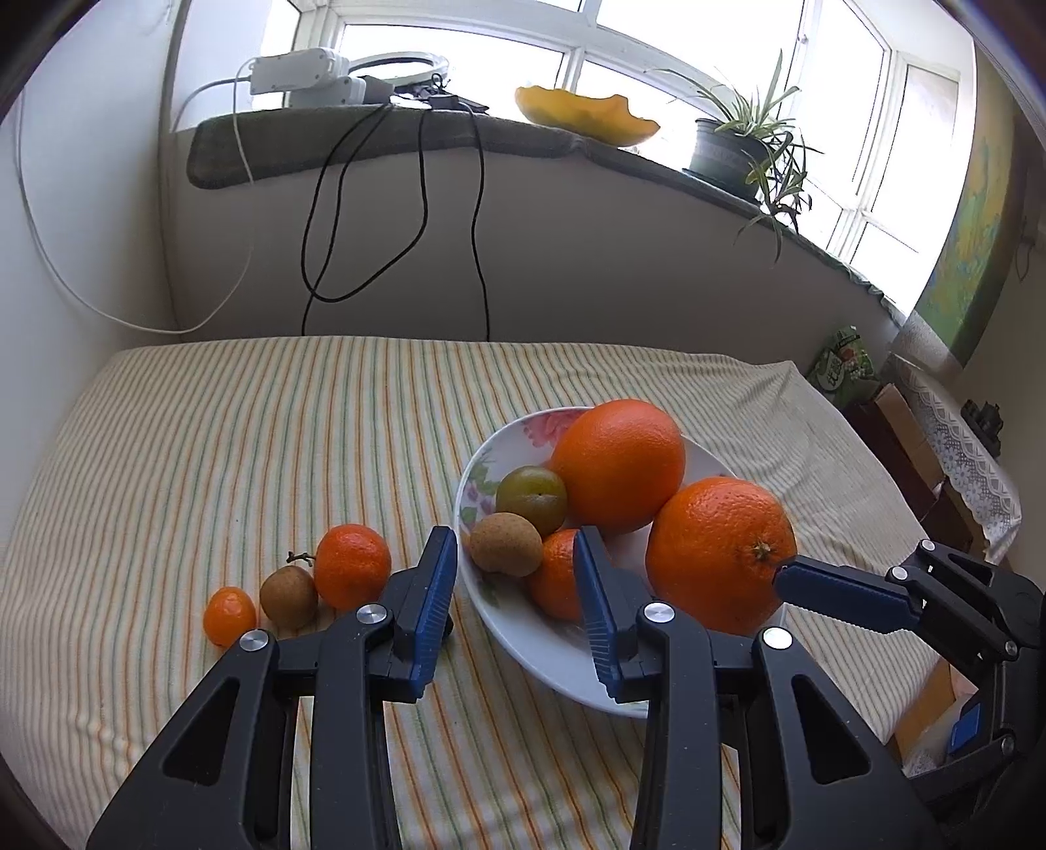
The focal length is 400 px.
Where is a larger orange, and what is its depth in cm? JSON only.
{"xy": [619, 461], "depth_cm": 17.3}
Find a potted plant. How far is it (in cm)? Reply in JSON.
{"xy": [753, 154], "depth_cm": 37.3}
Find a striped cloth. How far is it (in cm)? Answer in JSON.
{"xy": [197, 461], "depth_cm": 18.3}
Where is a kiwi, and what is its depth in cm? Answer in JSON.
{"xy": [288, 592], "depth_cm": 13.6}
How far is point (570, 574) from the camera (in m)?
0.148
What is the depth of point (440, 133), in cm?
31.3
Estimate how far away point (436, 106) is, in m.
0.342
